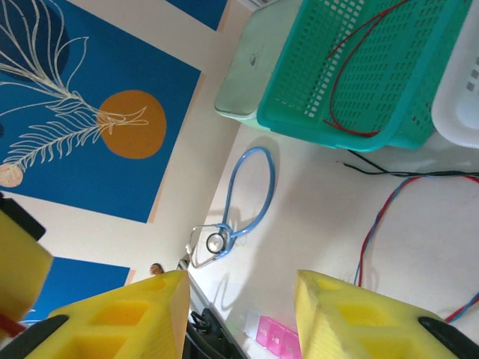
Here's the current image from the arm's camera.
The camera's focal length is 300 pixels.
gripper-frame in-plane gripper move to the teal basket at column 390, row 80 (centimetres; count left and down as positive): [-20.7, -1.3]
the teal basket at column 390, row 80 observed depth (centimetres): 40.7
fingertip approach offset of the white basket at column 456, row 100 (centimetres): 17.0
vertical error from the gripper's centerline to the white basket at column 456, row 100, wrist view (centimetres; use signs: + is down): -2.4
